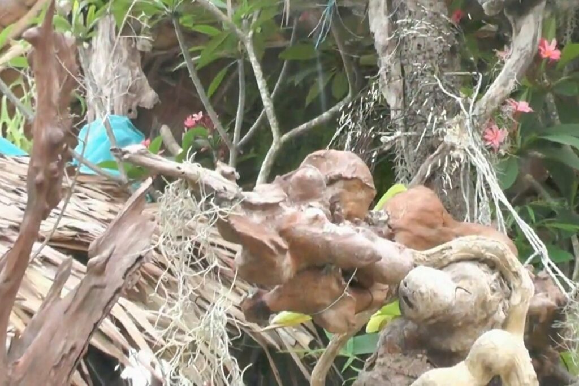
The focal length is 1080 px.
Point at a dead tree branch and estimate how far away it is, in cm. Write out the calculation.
Pixel: (200, 87)
Edges: (172, 18), (230, 152)
Span in the image = √((230 − 172)² + (152 − 18)²) = 146 px
Physical span ≈ 38.9 cm
Distance from the camera = focal length × physical span / span in the image = 1080 × 38.9 / 146 = 287.8 cm
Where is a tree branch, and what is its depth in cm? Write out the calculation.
Pixel: (311, 122)
Edges: (257, 183), (351, 63)
Span in the image = √((351 − 257)² + (183 − 63)²) = 152 px
Physical span ≈ 39.1 cm
Distance from the camera = focal length × physical span / span in the image = 1080 × 39.1 / 152 = 277.8 cm
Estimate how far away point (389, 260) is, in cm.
192.5
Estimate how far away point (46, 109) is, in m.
1.82
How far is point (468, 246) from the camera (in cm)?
198.2
